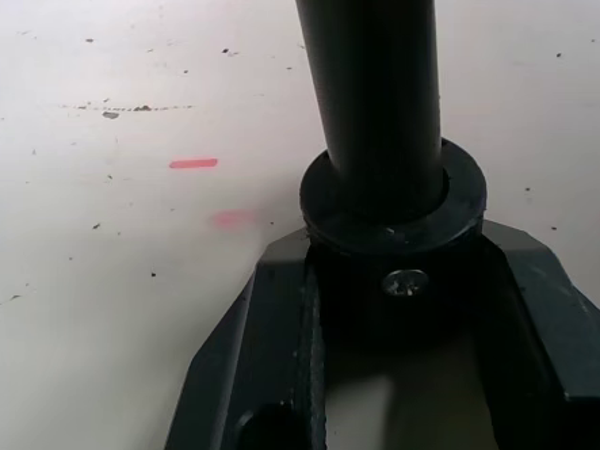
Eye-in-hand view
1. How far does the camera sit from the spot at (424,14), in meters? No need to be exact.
0.06 m
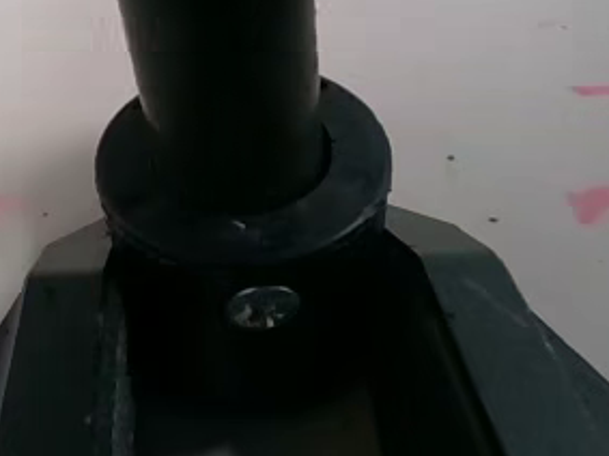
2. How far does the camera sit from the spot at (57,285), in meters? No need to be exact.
0.07 m
